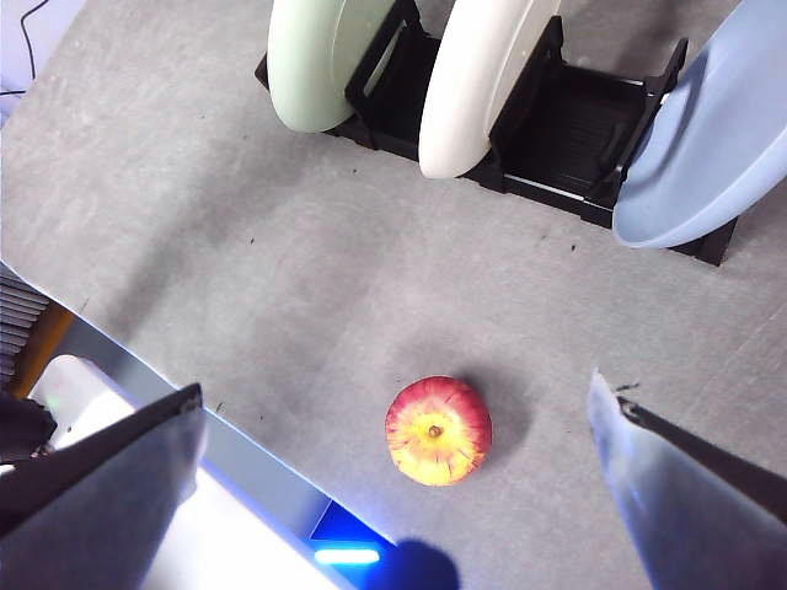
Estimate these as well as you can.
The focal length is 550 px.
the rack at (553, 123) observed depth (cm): 45.6
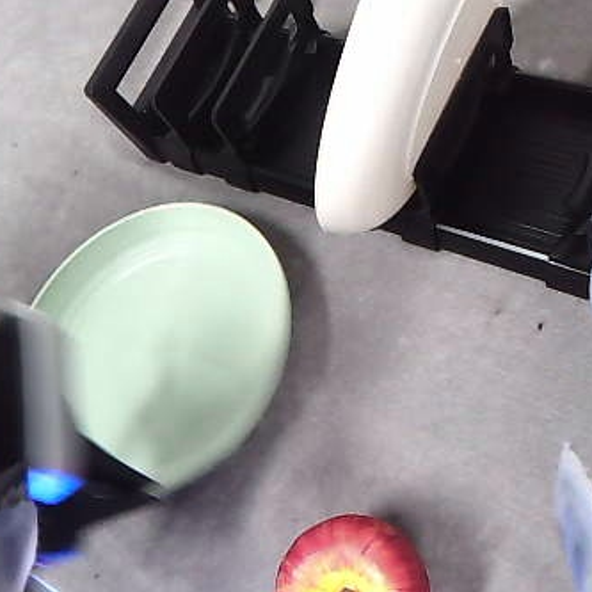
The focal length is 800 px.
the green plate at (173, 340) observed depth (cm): 51.4
